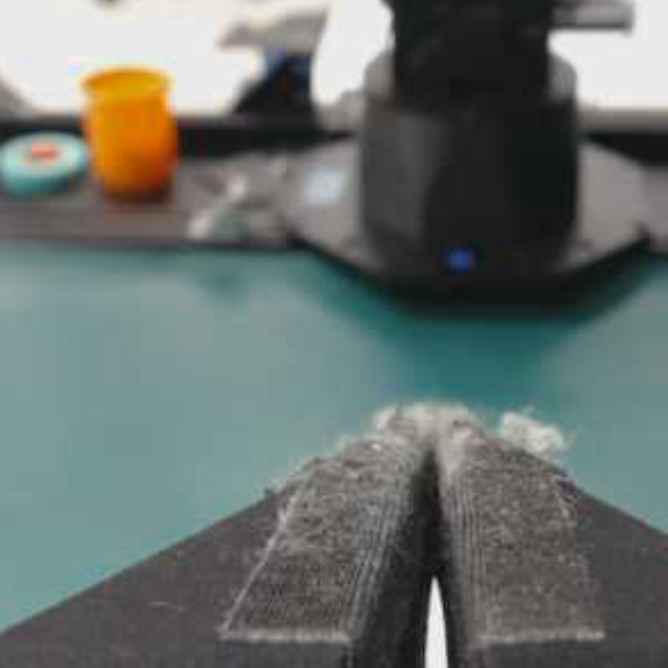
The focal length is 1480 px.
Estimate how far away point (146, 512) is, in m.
0.614
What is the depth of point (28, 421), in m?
0.666
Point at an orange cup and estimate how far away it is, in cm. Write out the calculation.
Pixel: (132, 135)
Edges: (87, 136), (175, 125)
Size in pixels = sqrt((175 - 87)^2 + (136 - 125)^2) = 89 px
True size ≈ 5.1 cm
Depth = focal length * true size / size in pixels = 1480 * 5.1 / 89 = 84.8 cm
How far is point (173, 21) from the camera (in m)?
2.557
